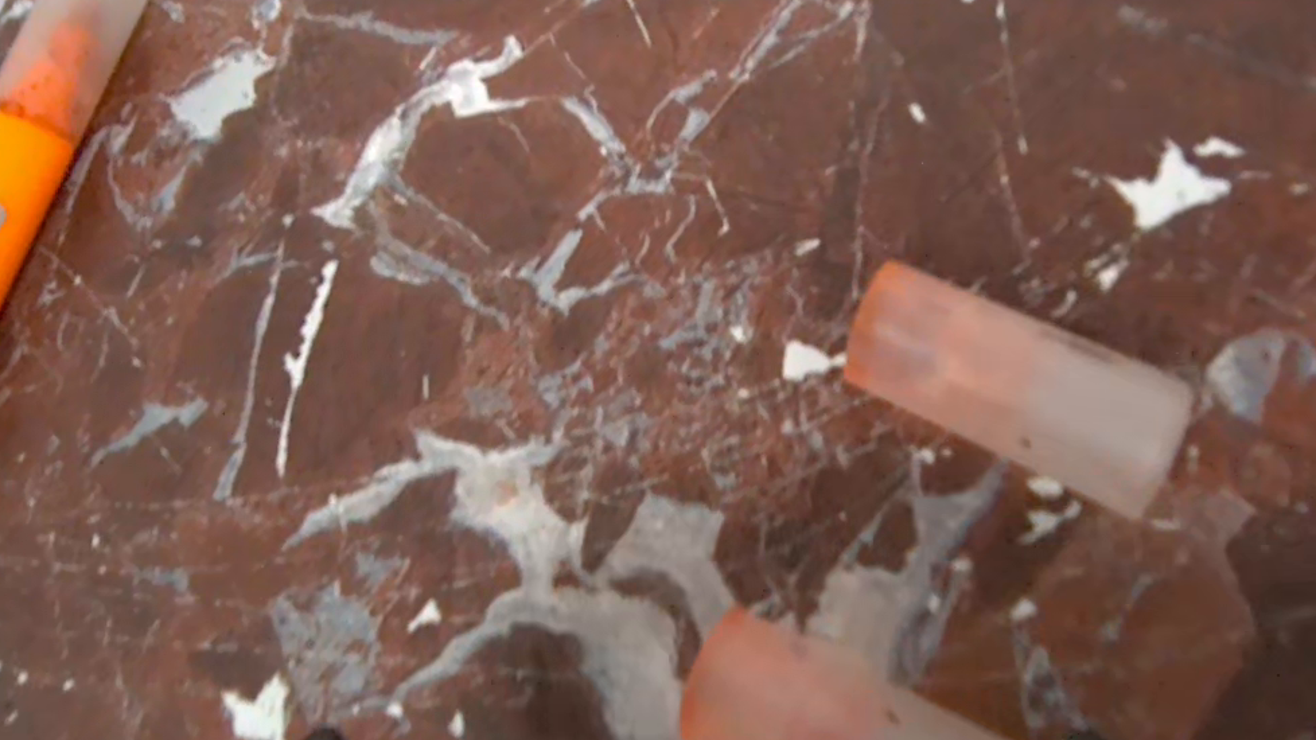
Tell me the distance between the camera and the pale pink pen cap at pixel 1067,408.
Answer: about 9.8 centimetres
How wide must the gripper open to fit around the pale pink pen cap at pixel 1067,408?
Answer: about 1.5 centimetres
